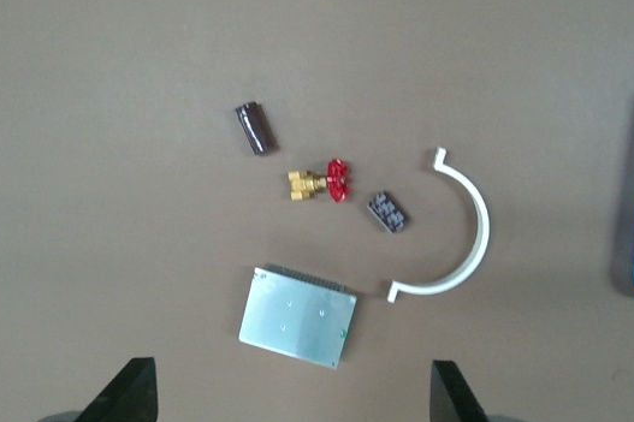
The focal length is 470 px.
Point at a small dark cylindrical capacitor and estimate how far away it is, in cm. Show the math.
Pixel: (250, 114)
Endpoints: (245, 103), (266, 152)
Span in the image = sqrt((266 - 245)^2 + (152 - 103)^2) = 53 px
True span: about 6.3 cm
Depth = focal length * true span / span in the image = 470 * 6.3 / 53 = 55.9 cm
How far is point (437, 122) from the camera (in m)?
0.57
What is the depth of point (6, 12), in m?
0.60
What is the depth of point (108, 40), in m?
0.59
